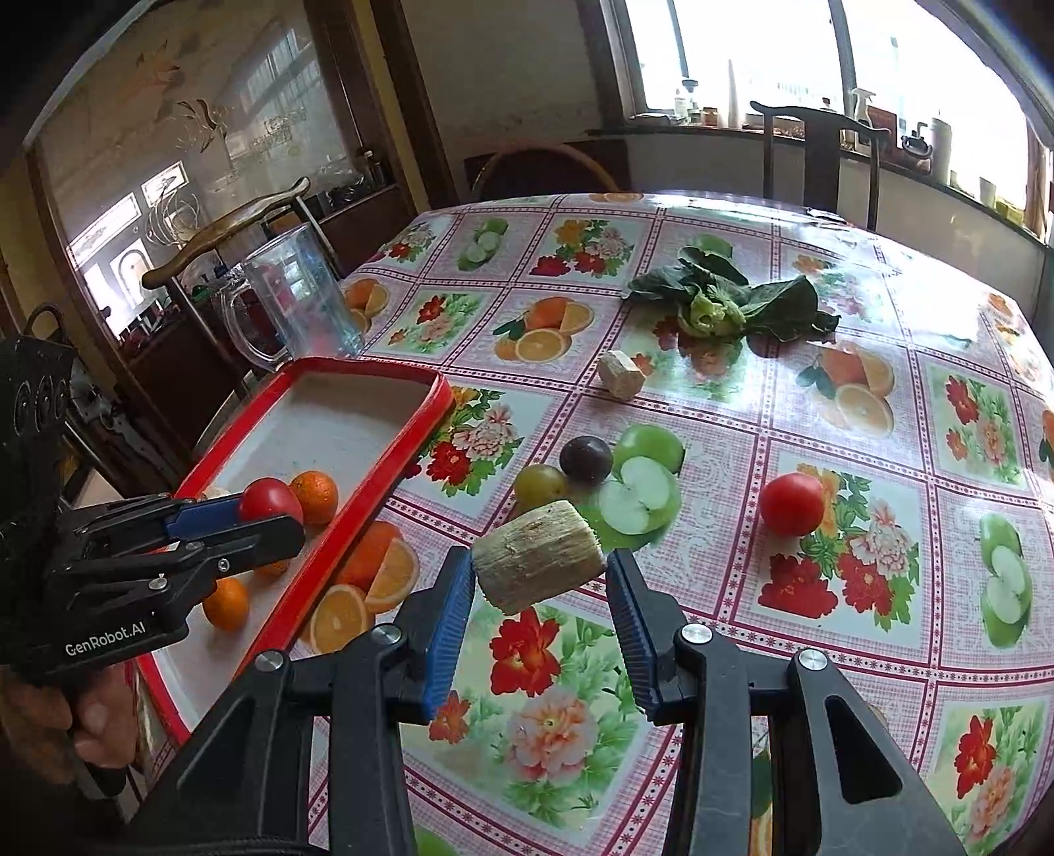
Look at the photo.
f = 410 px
### In the wrist camera image, does the dark plum need to be moved right or left to be at the tray at column 369, row 501?
Options: left | right
left

### Is the dark plum more than 6 cm wide from edge to edge?
Options: Yes | No
No

### To put the green round fruit at column 538, row 484 where the tray at column 369, row 501 is, should it go right or left in the photo?
Options: left | right
left

